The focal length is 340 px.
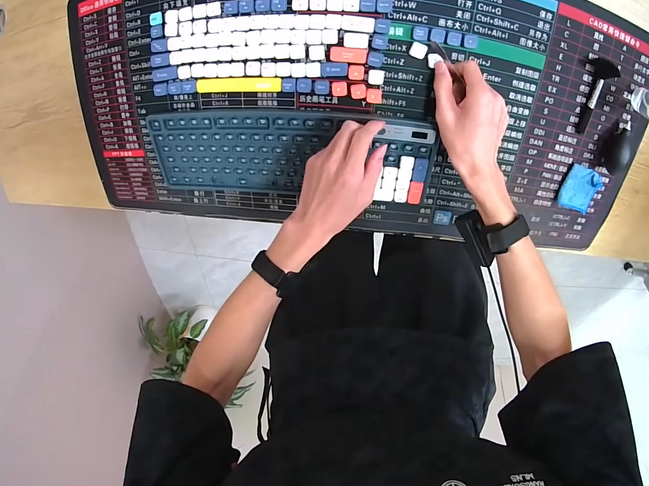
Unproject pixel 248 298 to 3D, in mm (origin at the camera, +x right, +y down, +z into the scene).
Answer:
(-89, 64, 387)

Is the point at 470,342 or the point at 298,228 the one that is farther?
the point at 470,342

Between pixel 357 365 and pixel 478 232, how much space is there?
0.758 ft

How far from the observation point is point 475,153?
1.071 feet

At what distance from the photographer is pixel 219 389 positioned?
1.217 feet

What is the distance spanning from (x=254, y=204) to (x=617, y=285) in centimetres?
189.6

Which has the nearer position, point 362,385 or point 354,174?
point 354,174

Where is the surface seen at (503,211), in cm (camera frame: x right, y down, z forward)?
(19.2, -3.4, 33.0)

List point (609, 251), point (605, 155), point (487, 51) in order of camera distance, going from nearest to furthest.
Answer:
1. point (487, 51)
2. point (605, 155)
3. point (609, 251)

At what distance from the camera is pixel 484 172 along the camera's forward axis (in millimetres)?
331

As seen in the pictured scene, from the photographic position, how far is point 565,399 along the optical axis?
0.24 m

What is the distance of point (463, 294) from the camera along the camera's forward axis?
0.50 m

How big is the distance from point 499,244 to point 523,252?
32 mm

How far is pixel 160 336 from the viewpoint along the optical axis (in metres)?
2.20

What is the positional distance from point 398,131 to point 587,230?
1.255 ft

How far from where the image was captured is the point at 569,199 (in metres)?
0.41

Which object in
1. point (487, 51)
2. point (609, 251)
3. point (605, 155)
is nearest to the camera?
point (487, 51)

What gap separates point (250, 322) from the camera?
0.38m

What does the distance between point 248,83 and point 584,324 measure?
207.1cm

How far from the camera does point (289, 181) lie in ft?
1.55

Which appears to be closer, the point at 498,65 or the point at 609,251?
the point at 498,65

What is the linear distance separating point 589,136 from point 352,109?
1.117ft

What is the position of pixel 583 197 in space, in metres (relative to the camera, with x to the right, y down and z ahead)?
(0.389, -0.070, 0.404)
